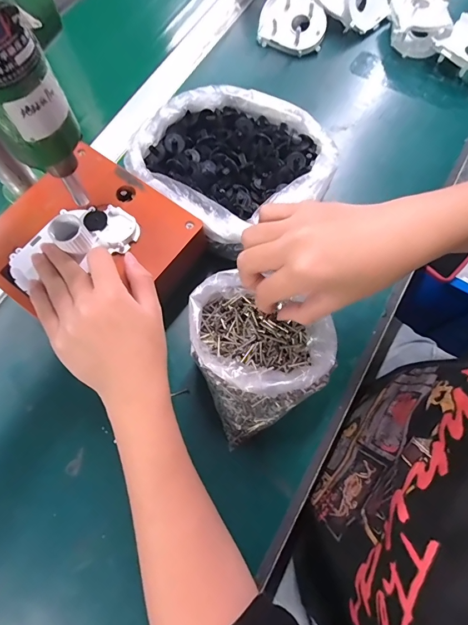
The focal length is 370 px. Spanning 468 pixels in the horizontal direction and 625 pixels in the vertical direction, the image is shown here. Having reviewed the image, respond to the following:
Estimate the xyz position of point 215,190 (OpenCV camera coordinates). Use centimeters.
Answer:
(-1.8, -12.3, 37.4)

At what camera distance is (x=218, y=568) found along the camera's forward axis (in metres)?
0.257

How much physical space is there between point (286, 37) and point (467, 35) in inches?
8.79

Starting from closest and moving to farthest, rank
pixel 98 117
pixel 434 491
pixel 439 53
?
pixel 434 491
pixel 439 53
pixel 98 117

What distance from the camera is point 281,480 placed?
1.084 ft

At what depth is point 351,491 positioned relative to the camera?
0.312 meters

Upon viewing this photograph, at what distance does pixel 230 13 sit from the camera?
509mm

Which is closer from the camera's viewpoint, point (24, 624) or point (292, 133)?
point (24, 624)

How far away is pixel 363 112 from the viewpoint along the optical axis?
45.6 centimetres

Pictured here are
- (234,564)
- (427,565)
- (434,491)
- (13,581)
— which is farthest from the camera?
(13,581)

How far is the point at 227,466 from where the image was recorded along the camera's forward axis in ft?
1.109

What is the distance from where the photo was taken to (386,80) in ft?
1.556

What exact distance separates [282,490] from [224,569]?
8.7 cm

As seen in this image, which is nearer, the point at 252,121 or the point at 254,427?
the point at 254,427

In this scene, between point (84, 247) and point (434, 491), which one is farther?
point (84, 247)

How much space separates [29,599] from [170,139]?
42.4 cm

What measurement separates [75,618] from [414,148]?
22.56 inches

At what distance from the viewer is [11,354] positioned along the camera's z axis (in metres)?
0.360

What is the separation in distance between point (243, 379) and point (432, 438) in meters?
0.132

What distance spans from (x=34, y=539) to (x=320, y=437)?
260mm

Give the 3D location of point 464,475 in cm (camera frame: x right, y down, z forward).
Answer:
(12.9, 9.1, 20.8)

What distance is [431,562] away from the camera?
0.632 feet

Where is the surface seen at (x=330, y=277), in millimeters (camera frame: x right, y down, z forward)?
(61, -22, 236)
